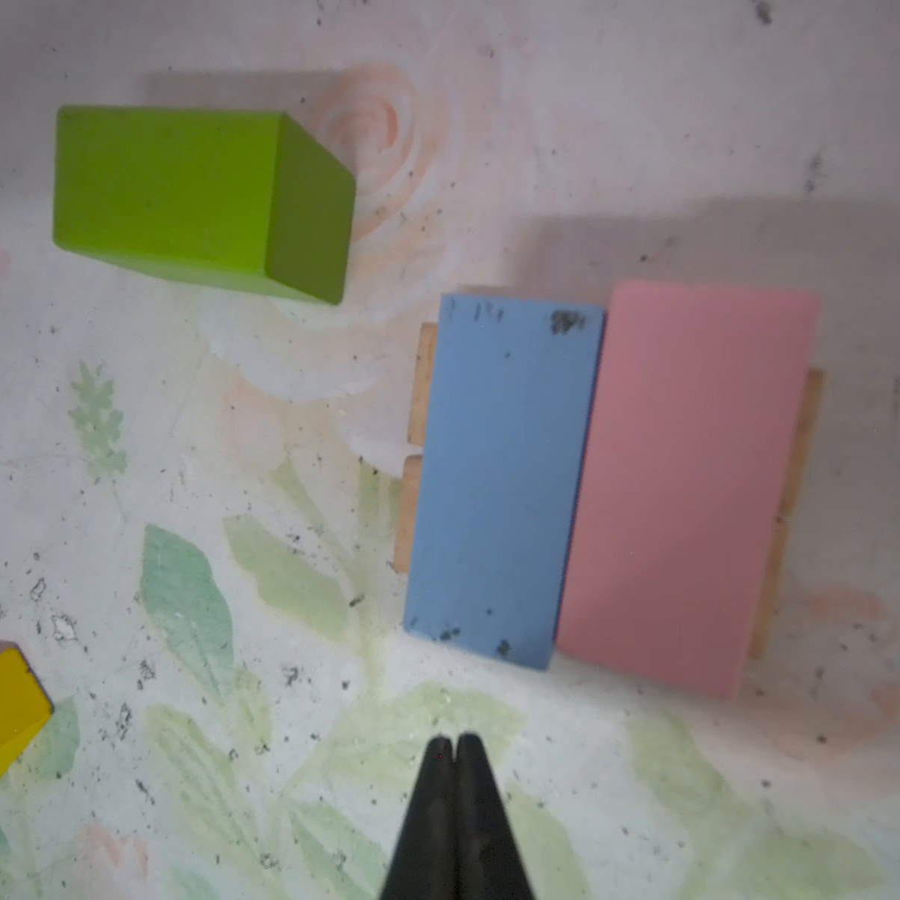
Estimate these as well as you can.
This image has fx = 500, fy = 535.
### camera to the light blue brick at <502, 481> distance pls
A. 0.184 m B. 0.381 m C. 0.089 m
C.

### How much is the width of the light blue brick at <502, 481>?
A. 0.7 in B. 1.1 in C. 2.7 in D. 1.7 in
B.

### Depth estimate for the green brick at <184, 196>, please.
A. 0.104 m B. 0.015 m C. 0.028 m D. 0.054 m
A.

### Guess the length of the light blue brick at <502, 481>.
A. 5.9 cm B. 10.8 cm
A.

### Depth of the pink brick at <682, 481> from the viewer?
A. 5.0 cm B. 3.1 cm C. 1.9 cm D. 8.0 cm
D.

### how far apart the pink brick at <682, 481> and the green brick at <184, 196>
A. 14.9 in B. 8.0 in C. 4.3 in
C.

